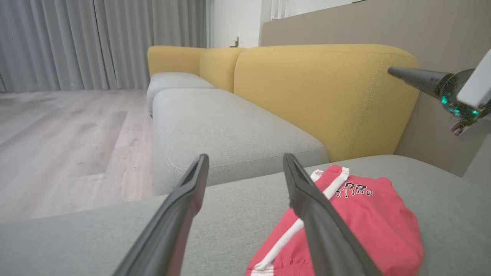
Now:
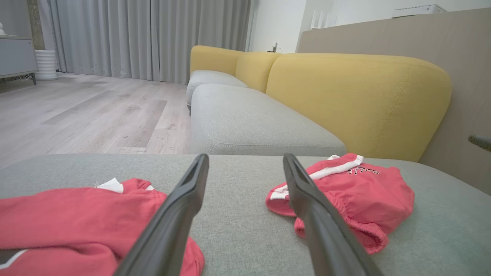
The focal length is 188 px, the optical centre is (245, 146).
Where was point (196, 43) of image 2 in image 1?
[152, 42]
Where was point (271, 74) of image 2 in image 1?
[236, 71]
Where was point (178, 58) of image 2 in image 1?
[135, 61]
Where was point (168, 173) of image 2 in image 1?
[105, 251]
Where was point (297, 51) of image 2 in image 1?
[260, 44]
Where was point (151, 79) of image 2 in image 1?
[107, 87]
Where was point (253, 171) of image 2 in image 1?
[224, 220]
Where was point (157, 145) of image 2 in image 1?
[119, 167]
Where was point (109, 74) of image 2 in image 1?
[58, 88]
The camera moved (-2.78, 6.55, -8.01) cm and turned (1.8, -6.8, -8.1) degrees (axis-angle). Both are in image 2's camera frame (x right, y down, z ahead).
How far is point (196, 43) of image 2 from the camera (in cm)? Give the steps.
In image 1: (152, 42)
Lens distortion: small
Corrected for the turn = (152, 42) rotated by (-1.8, 6.8, 8.1) degrees = (193, 44)
Shift in x = 193 - 196 = -3 px, too small to triangulate
Depth by eye ~ 318.4 cm
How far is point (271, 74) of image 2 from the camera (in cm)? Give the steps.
In image 1: (236, 71)
Lens distortion: small
Corrected for the turn = (236, 71) rotated by (-1.8, 6.8, 8.1) degrees = (268, 78)
Shift in y = 78 - 74 = 4 px, too small to triangulate
Depth by eye ~ 153.0 cm
